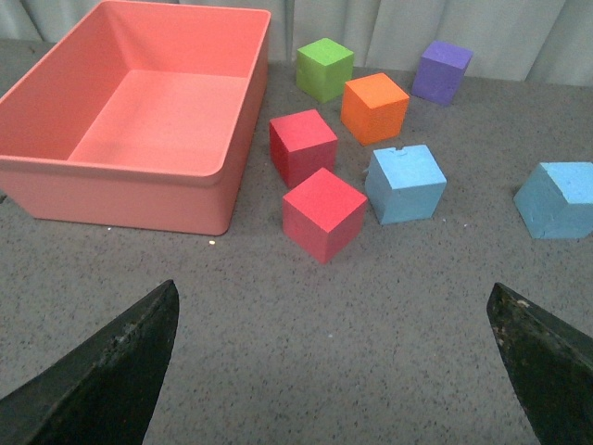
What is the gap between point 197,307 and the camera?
34.5 centimetres

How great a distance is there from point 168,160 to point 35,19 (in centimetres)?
43.5

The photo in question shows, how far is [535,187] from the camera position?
1.317 feet

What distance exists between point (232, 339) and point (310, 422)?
95mm

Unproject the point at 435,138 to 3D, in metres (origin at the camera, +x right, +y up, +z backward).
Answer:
(0.192, 0.124, -0.510)

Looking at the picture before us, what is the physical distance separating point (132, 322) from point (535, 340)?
0.090 metres

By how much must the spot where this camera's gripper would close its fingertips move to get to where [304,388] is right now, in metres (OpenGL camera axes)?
(-0.003, -0.114, -0.201)

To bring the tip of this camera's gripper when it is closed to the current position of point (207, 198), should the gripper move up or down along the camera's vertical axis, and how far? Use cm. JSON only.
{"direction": "up", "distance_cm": 4.5}

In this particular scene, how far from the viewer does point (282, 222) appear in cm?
41.0

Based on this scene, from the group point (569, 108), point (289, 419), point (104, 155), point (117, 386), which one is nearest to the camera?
point (117, 386)

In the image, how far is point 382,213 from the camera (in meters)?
0.402

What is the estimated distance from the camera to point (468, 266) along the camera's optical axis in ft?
1.252

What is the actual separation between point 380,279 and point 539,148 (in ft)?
1.074

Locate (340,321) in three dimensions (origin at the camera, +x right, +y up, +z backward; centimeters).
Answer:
(4.1, -8.6, -34.0)

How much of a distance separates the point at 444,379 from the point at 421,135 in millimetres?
331

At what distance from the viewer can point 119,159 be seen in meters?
0.465

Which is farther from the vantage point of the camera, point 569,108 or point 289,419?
point 569,108

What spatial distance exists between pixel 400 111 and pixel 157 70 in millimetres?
391

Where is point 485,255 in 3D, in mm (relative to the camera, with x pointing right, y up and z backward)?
(202, -29, -391)

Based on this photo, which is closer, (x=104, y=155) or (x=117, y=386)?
(x=117, y=386)

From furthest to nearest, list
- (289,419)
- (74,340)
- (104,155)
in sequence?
(104,155), (74,340), (289,419)

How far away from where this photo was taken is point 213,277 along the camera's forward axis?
0.365 metres

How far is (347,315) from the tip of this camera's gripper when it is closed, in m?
0.254

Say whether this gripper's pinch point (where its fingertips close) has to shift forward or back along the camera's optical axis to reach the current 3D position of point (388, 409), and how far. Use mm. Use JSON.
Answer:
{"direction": "forward", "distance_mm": 193}

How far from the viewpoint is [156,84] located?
568 millimetres

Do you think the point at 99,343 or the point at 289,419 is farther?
the point at 289,419

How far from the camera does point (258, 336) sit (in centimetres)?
33.0
